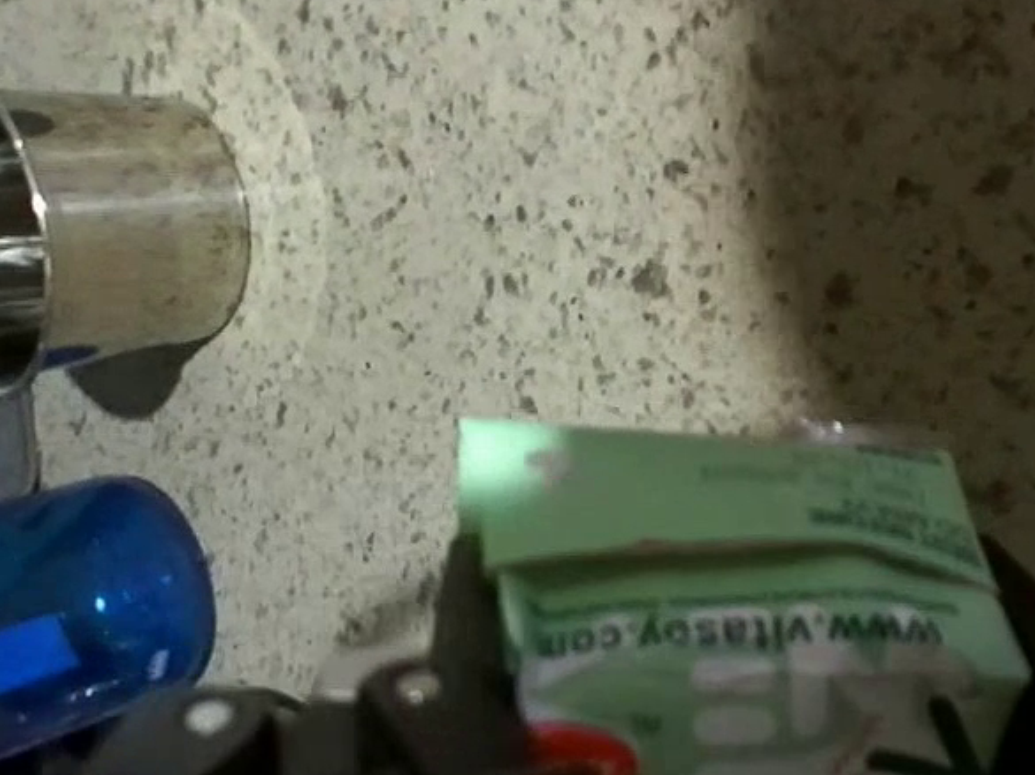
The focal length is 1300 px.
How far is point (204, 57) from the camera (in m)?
0.416
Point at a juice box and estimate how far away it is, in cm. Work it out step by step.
Pixel: (742, 664)
Edges: (503, 652), (1027, 684)
Span in pixels = √((1027 − 503)² + (684 − 652)²) = 525 px
Real span ≈ 5.6 cm
Depth = focal length × real span ÷ span in pixels = 1300 × 5.6 ÷ 525 = 13.9 cm
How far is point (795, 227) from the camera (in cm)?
28.9
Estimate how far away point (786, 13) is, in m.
0.279
